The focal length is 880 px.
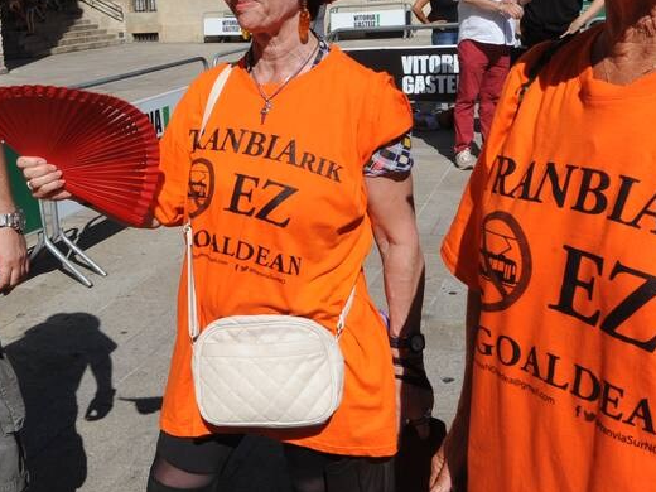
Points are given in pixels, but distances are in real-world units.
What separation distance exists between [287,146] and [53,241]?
4.00 metres

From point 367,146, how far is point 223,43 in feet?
78.4

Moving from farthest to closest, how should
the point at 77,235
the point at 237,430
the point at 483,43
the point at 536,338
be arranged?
1. the point at 483,43
2. the point at 77,235
3. the point at 237,430
4. the point at 536,338

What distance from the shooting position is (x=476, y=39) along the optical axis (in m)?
8.30

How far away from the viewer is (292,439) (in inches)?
85.5

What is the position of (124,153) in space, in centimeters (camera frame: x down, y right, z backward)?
(-22, -49, -205)

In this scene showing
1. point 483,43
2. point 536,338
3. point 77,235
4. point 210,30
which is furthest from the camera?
point 210,30

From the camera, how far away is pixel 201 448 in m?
2.17

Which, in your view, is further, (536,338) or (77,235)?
(77,235)

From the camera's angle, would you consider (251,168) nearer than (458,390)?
Yes

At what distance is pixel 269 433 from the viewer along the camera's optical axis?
2123 millimetres

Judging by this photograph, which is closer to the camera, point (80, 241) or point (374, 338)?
point (374, 338)

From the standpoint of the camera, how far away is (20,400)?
2478 millimetres

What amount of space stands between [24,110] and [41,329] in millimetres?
3090

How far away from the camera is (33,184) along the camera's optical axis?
205 cm

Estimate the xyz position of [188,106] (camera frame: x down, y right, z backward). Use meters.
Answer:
(-0.37, -0.37, -2.30)

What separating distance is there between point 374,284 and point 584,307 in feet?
13.8

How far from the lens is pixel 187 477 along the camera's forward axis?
2.18 m

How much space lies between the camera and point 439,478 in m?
1.89

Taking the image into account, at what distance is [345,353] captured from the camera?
217 cm

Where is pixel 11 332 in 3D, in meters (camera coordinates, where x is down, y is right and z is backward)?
(0.49, -1.77, -4.75)

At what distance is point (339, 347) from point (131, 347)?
8.90 feet

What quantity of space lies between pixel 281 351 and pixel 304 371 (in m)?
0.07
